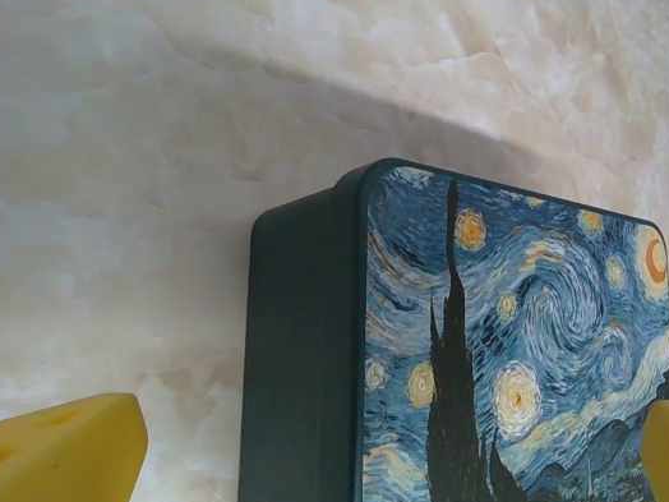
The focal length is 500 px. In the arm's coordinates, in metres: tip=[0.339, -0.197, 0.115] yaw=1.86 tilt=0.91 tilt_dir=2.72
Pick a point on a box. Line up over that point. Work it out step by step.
Box: at (526, 363)
Going straight down, the gripper lands at: (200, 380)
Gap right in the image ≈ 0.075 m
Gap up in the image ≈ 0.008 m
Image right, in the arm's axes = (cos(yaw), sin(yaw)) = (cos(1.86), sin(1.86)) = (-0.285, 0.958)
Image up, in the arm's axes = (-sin(yaw), cos(yaw)) = (-0.958, -0.285)
Move = gap right × image right + gap up × image up = 0.075 × (-0.285, 0.958) + 0.008 × (-0.958, -0.285) = (-0.029, 0.070) m
New position = tip + move = (0.339, -0.197) + (-0.029, 0.070) = (0.310, -0.127) m
Length of the move = √((-0.029)² + 0.070²) = 0.076 m
Lined up already (within 0.02 m)? 0.076 ≥ 0.02, so no
